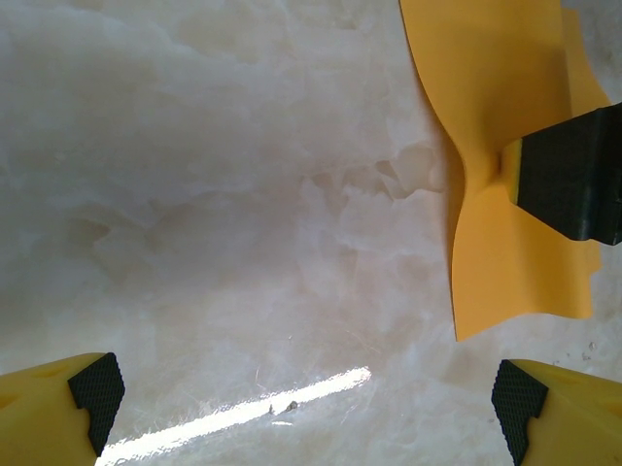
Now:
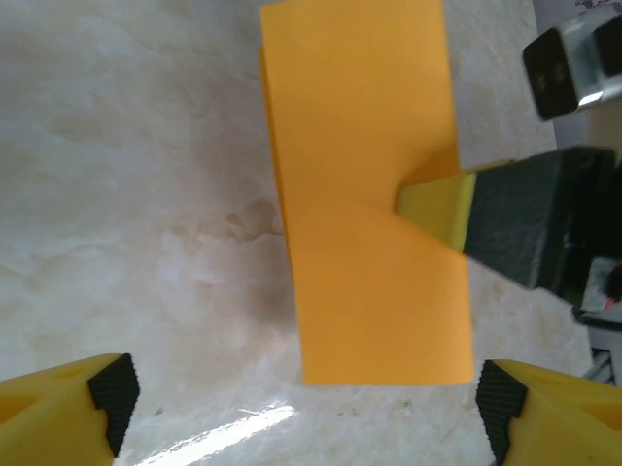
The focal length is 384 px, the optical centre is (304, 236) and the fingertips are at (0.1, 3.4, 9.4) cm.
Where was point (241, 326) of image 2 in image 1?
[389, 306]
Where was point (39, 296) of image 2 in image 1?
[159, 256]
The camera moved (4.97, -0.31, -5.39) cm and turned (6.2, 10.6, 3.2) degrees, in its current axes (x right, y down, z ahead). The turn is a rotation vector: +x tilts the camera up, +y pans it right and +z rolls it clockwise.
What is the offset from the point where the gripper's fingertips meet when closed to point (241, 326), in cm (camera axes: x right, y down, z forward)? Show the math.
In image 1: (389, 306)
Lens distortion: small
With the camera's turn undone = (389, 306) rotated by (-6.2, -10.6, -3.2) degrees = (323, 345)
Parallax in x = 323 − 241 = 82 px
Pixels from centre = 323 − 304 = 19 px
Depth = (focal length × move right − pixels from centre × move ahead) ÷ parallax = (384 × 4.97 − 19 × (-5.39)) ÷ 82 = (1908.48 − (-102.41)) ÷ 82 = 2010.89 ÷ 82 = 24.5 cm
Right of the camera = (x − centre x) × depth ÷ focal length = (241 − 304) × 24.5 ÷ 384 = -4.0 cm
Down from the camera = (y − centre y) × depth ÷ focal length = (326 − 236) × 24.5 ÷ 384 = 5.7 cm
From the fingertips = (right, down, depth) − fingertips = (-4.0, 5.7, 24.5) − (0.1, 3.4, 9.4) = (-4.1, 2.3, 15.1) cm
Would closing now pinch that exact spot? no
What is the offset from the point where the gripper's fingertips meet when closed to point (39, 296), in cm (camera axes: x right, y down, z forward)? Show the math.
In image 1: (159, 256)
Lens distortion: small, but the parallax is too slight for a reliable depth
Estimated depth ≈ 18.4 cm
Right of the camera ≈ -12.9 cm
Down from the camera ≈ 2.9 cm
From the fingertips = (right, down, depth) − fingertips = (-12.9, 2.9, 18.4) − (0.1, 3.4, 9.4) = (-13.0, -0.5, 9.0) cm
Would closing now pinch that exact spot? no
